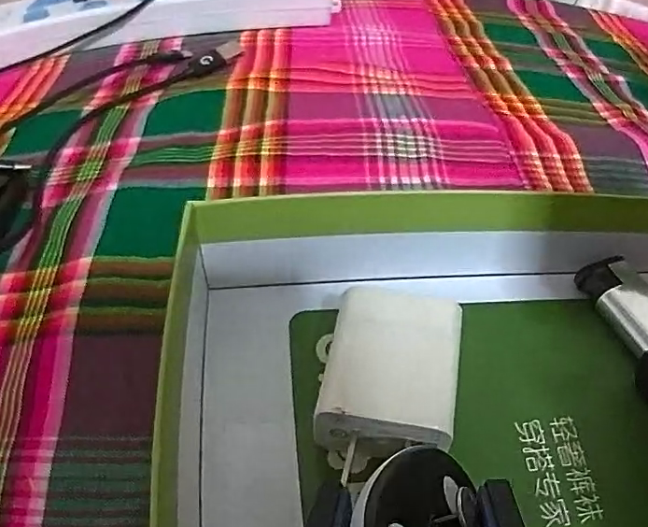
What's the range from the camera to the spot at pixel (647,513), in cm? About 12.2 centimeters.
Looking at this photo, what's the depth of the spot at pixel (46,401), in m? About 0.150 meters.
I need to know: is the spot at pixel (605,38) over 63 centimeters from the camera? No.
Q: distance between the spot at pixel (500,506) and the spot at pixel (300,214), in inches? About 3.7 inches.
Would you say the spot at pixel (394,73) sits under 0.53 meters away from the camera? Yes.
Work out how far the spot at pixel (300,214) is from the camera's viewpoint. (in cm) About 16.0 centimeters.
